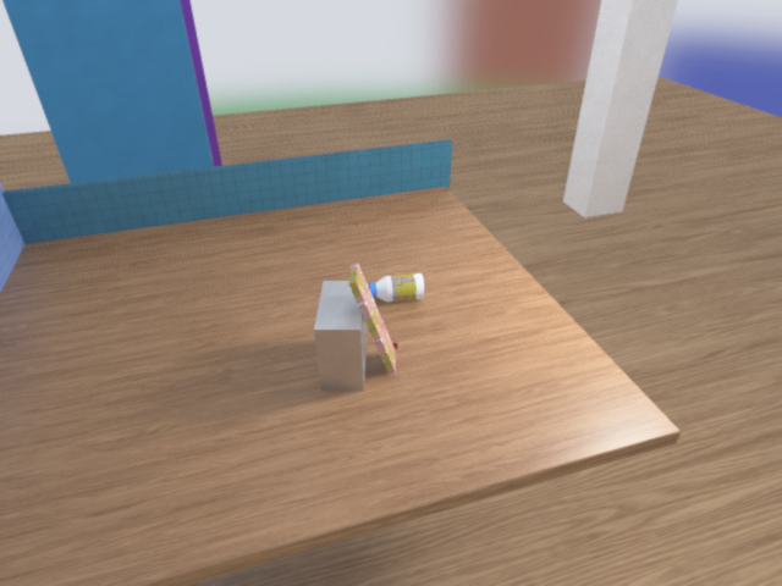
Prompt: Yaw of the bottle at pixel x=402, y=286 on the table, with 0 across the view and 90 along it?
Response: 8 degrees

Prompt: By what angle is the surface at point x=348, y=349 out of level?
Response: 90 degrees

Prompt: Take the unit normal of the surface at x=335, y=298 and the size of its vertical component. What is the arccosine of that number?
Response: 0 degrees

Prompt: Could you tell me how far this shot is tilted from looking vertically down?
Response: 55 degrees

